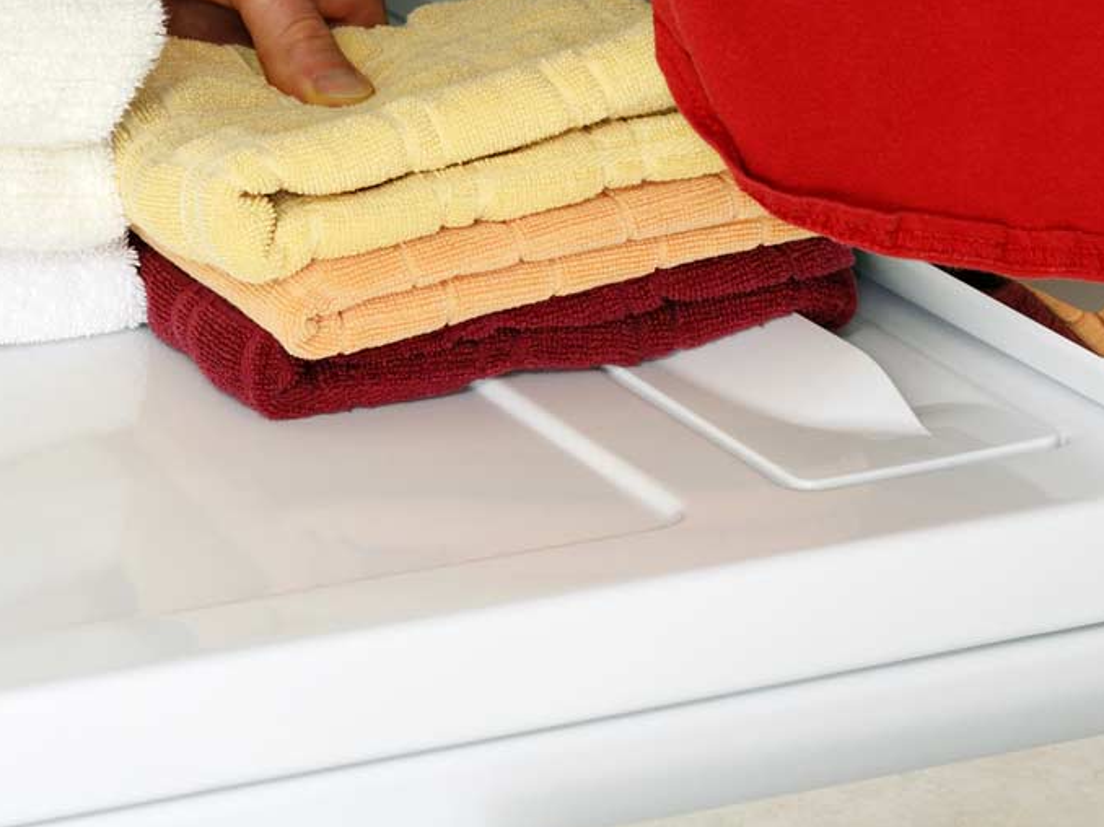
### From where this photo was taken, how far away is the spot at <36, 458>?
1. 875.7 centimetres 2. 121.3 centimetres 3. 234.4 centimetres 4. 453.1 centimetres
2

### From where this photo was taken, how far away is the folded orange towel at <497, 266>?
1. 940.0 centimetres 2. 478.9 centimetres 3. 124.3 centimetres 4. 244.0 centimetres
3

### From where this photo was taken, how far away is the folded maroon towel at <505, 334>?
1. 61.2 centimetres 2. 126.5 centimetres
2

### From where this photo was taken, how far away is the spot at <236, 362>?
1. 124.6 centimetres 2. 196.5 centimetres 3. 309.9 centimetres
1

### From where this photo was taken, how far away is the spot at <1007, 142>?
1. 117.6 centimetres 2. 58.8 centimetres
1

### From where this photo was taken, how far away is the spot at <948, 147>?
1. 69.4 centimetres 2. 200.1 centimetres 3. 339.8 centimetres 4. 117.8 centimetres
4

